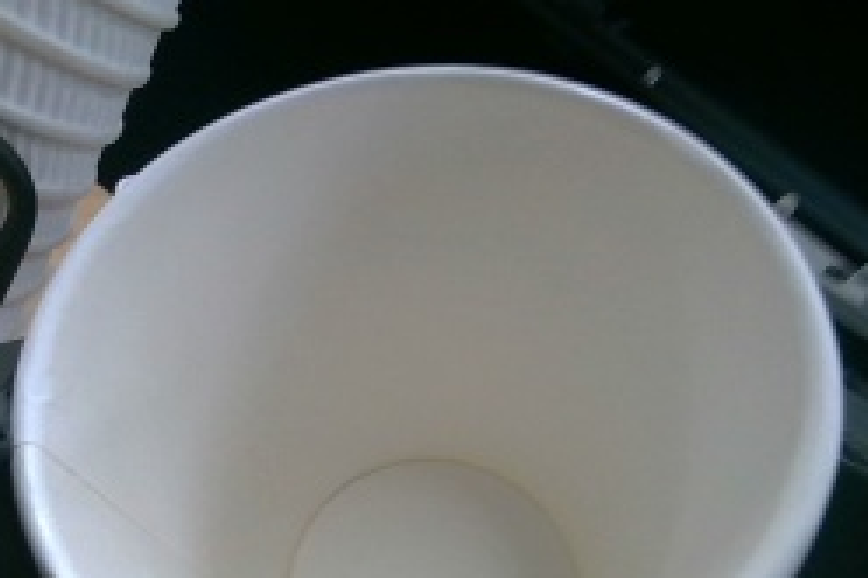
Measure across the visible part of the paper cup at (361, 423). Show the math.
Physical span ≈ 7.9 cm
Edge pixels: (15, 423), (838, 423)
Span in the image = 838 - 15 = 823 px
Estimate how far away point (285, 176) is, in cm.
9.8
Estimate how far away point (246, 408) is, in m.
0.112
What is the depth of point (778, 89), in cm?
157.0
